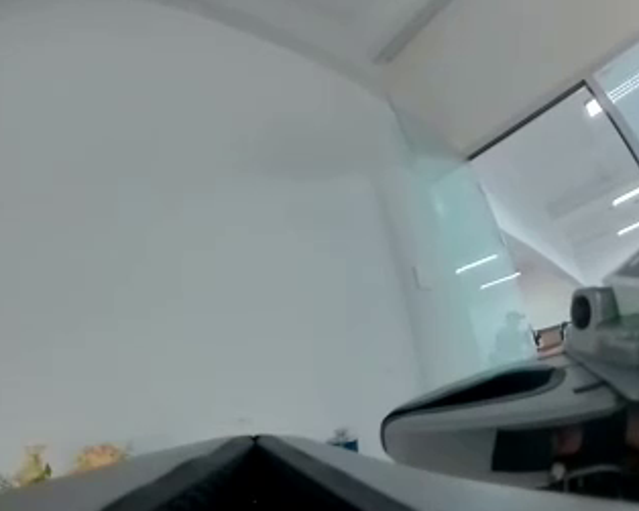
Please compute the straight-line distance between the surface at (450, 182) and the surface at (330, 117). 0.86m
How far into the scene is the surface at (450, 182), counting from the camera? 1.73m
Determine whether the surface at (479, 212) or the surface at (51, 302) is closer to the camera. The surface at (51, 302)
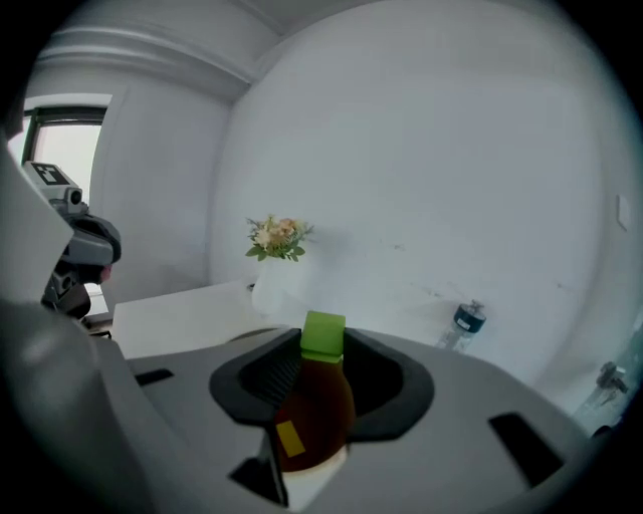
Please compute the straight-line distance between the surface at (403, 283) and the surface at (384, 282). 0.05m
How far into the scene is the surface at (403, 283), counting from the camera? 0.36m
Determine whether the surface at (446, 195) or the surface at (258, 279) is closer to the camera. The surface at (446, 195)
